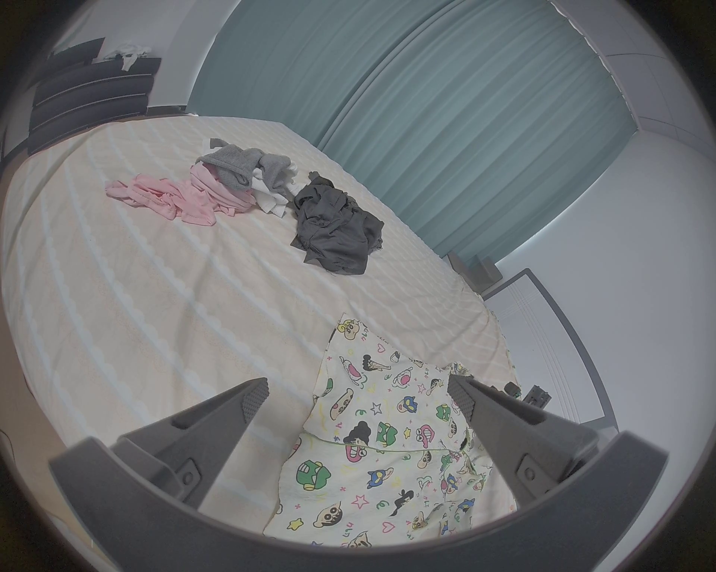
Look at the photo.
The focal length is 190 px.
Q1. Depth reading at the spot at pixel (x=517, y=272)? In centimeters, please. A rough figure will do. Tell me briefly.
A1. Roughly 123 centimetres.

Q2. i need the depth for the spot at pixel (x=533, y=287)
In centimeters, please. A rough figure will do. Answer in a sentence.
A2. I'd estimate 102 centimetres.

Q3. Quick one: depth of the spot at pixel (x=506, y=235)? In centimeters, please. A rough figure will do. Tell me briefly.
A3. 137 centimetres from the camera.

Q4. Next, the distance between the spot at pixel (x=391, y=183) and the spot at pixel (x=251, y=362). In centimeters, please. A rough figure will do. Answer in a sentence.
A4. My estimate is 147 centimetres.

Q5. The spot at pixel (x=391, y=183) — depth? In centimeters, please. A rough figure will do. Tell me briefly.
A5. Roughly 134 centimetres.

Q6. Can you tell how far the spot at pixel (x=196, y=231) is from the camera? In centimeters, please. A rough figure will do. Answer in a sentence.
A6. It's 28 centimetres away.

